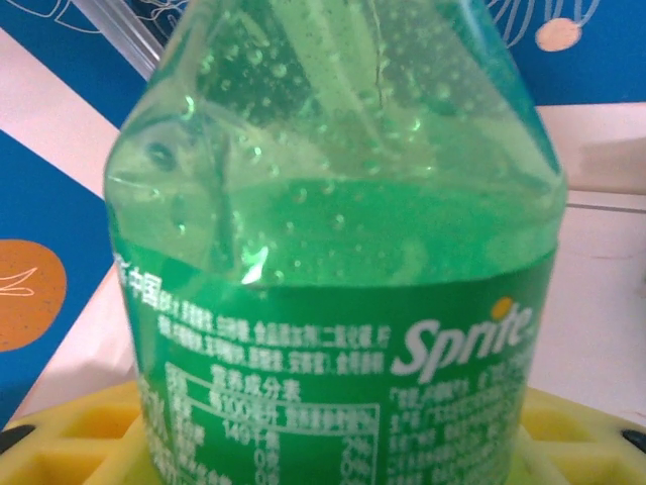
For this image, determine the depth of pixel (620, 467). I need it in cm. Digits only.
5.7
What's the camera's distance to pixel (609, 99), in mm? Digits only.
407
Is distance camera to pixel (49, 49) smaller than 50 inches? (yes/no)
Yes
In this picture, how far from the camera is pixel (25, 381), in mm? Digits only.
590
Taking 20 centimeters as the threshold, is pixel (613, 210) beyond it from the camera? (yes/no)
Yes
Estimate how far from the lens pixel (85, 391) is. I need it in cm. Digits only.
66.8
